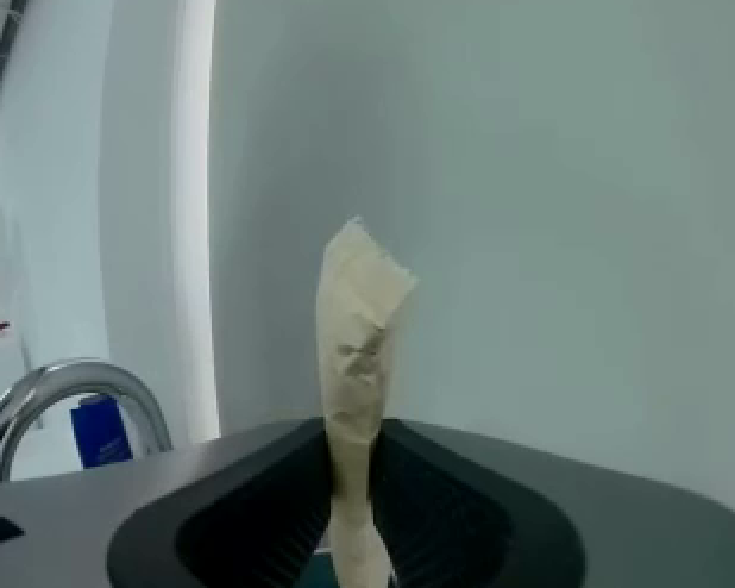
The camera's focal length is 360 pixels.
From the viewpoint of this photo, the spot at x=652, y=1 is 187 mm away.
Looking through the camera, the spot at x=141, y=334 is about 461 mm away.
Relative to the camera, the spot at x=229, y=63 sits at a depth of 449 mm.
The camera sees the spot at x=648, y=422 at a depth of 252 mm.
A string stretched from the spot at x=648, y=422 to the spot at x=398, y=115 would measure 359 mm.
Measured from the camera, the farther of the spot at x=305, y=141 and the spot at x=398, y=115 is the spot at x=305, y=141.
